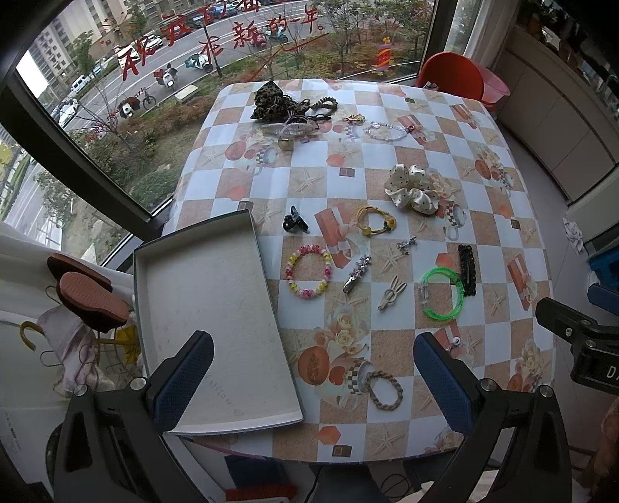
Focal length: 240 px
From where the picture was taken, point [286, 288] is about 0.326 meters away.
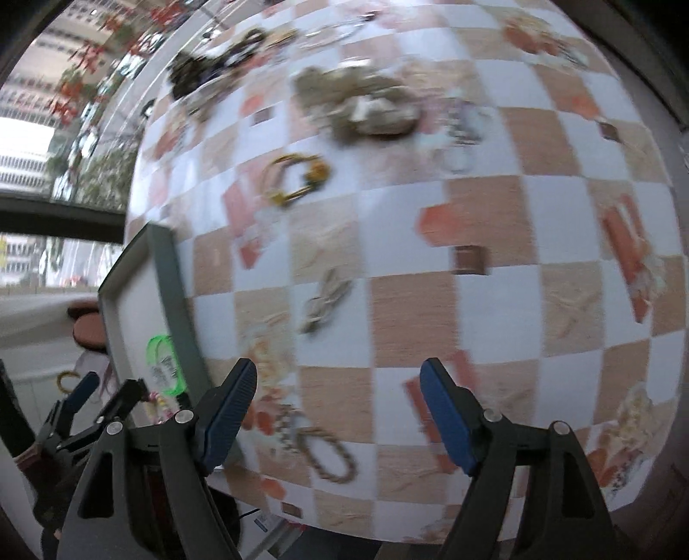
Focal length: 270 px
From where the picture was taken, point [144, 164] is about 0.320 meters away.
